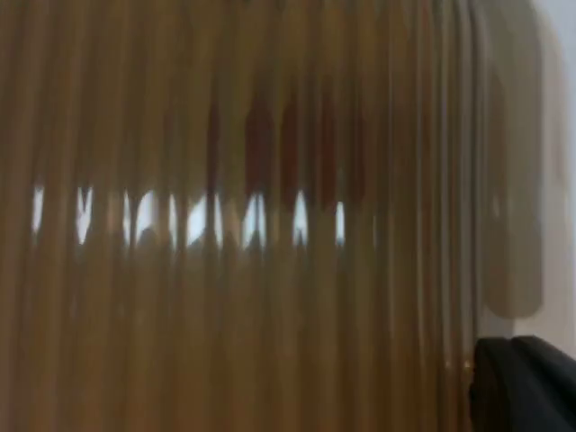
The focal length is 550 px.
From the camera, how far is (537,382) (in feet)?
0.314

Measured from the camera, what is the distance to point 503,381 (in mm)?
98

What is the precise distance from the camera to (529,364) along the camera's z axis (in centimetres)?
10.2

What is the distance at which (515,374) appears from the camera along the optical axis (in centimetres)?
9.8
